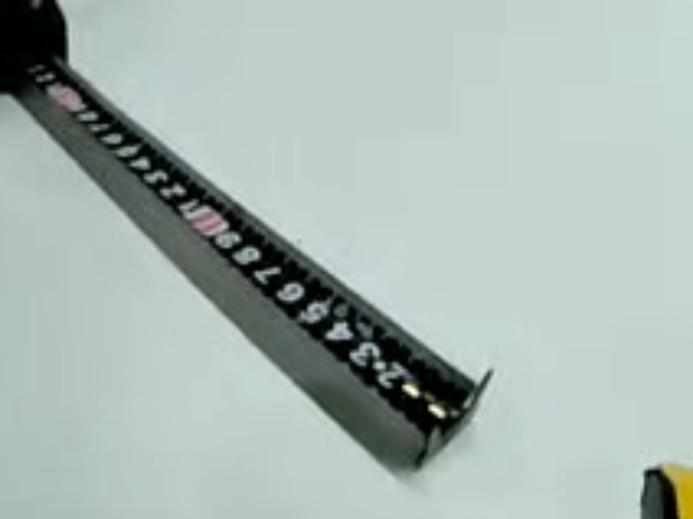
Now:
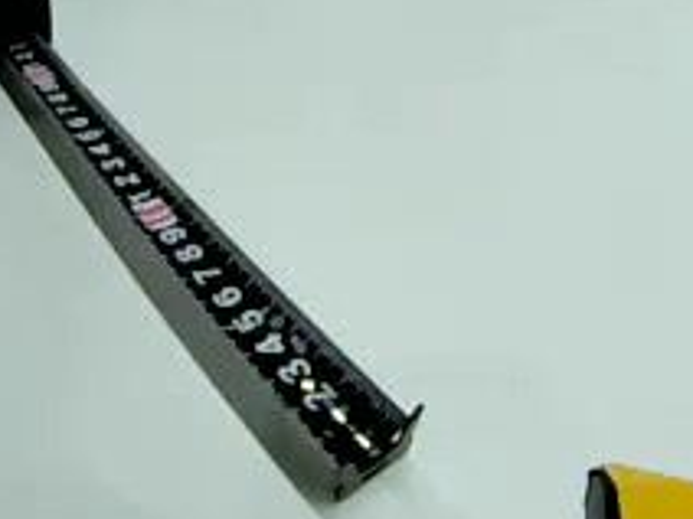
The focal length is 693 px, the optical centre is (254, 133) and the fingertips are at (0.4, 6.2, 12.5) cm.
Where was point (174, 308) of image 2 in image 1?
[237, 306]
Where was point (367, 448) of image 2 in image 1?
[442, 416]
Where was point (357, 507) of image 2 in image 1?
[435, 469]
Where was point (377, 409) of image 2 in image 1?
[447, 381]
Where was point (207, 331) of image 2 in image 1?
[274, 325]
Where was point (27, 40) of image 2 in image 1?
[46, 62]
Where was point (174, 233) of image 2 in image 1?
[229, 237]
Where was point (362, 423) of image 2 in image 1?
[434, 394]
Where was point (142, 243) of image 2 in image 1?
[197, 248]
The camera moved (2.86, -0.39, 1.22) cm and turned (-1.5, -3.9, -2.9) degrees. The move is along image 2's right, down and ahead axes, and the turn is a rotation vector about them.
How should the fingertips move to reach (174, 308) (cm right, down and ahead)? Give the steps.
Same point in image 1: (237, 306)
Lens distortion: small
Corrected for the turn = (237, 306) rotated by (1.5, 3.9, 2.9) degrees = (276, 287)
Parallax in x = 276 - 174 = 102 px
Pixels from centre = 276 - 254 = 22 px
Depth = (focal length * move right - pixels from centre * move ahead) / parallax = (693 * 2.86 - 22 * 1.22) / 102 = (1981.98 - 26.84) / 102 = 1955.14 / 102 = 19.2 cm
Right of the camera: about -2.3 cm
Down from the camera: about 5.0 cm
From the fingertips = (right, down, depth) - fingertips = (-2.3, 5.0, 19.2) - (0.4, 6.2, 12.5) = (-2.7, -1.2, 6.7) cm
Between the fingers? no
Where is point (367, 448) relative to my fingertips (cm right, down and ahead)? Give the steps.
Same point in image 1: (442, 416)
Lens distortion: noticeable, but triangulation still works here
Corrected for the turn = (442, 416) rotated by (1.5, 3.9, 2.9) degrees = (477, 411)
Parallax in x = 477 - 367 = 110 px
Pixels from centre = 477 - 254 = 223 px
Depth = (focal length * move right - pixels from centre * move ahead) / parallax = (693 * 2.86 - 223 * 1.22) / 110 = (1981.98 - 272.06) / 110 = 1709.92 / 110 = 15.5 cm
Right of the camera: about 2.8 cm
Down from the camera: about 7.7 cm
From the fingertips = (right, down, depth) - fingertips = (2.8, 7.7, 15.5) - (0.4, 6.2, 12.5) = (2.4, 1.5, 3.0) cm
Between the fingers? no
